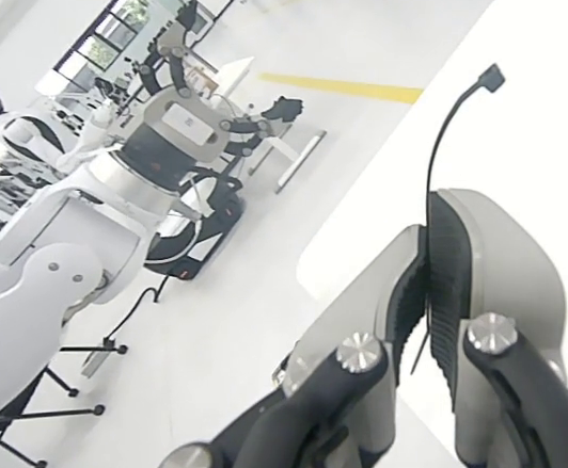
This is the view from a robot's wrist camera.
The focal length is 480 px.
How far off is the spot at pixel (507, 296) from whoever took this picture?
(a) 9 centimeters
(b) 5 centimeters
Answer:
(a)
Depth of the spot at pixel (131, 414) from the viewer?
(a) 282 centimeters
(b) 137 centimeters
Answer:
(a)
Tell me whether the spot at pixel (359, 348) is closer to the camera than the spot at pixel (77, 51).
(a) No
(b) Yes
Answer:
(b)
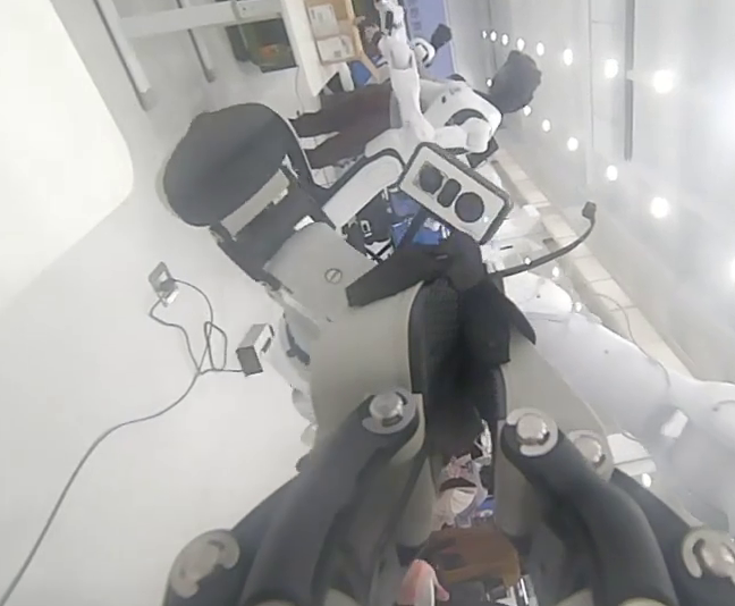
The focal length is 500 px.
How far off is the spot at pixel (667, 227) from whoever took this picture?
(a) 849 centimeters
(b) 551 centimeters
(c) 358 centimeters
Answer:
(b)
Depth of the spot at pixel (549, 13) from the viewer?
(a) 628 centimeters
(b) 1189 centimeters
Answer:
(a)
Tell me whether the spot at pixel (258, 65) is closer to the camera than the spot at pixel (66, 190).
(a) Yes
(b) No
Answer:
(b)
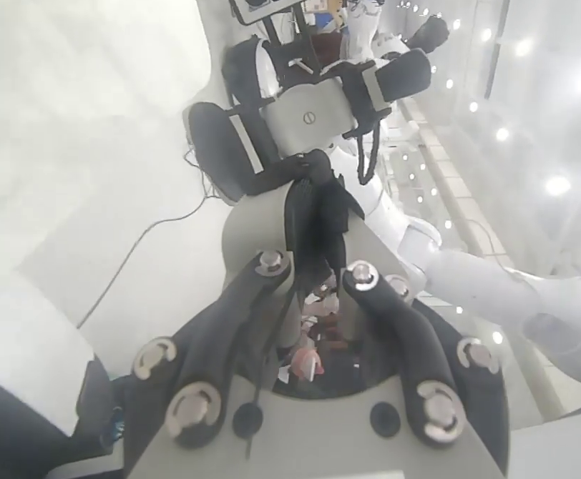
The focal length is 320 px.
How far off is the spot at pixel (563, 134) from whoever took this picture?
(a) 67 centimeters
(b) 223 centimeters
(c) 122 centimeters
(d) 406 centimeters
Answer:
(d)
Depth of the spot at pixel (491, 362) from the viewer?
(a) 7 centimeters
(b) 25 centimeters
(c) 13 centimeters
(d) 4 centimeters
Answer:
(a)
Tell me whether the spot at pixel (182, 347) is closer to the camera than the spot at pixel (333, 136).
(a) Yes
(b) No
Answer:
(a)
